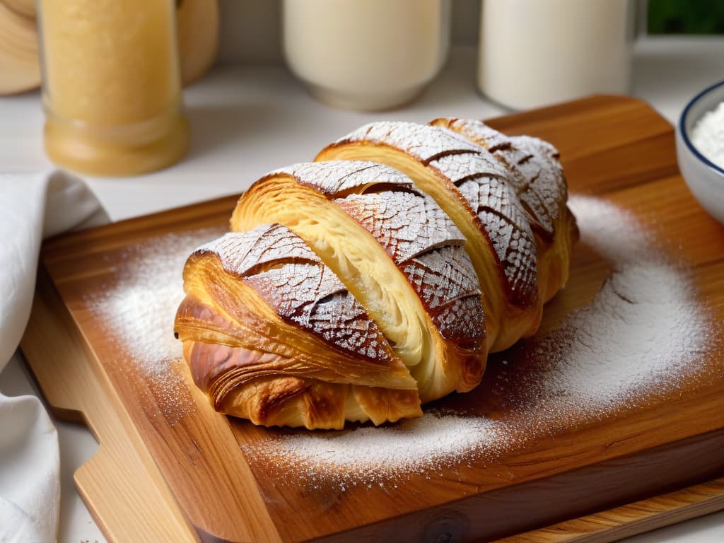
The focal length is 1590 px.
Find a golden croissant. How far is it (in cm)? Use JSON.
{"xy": [378, 274], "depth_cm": 59.0}
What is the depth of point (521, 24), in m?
0.792
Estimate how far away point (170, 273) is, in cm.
67.3
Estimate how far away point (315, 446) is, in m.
0.584
